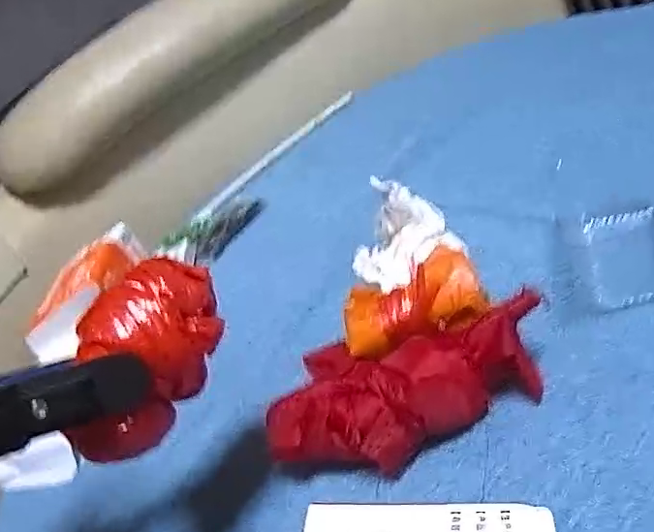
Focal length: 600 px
In terms of distance to the camera, which is greater: point (610, 47) or the orange-and-white wad seen at (413, 279)? Point (610, 47).
Of the crumpled red wrapper seen at (408, 386) and point (80, 11), which sits deeper in the scene? Point (80, 11).
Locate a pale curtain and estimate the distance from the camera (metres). Can't see any pale curtain.
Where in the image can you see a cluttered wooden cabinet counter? No cluttered wooden cabinet counter visible.
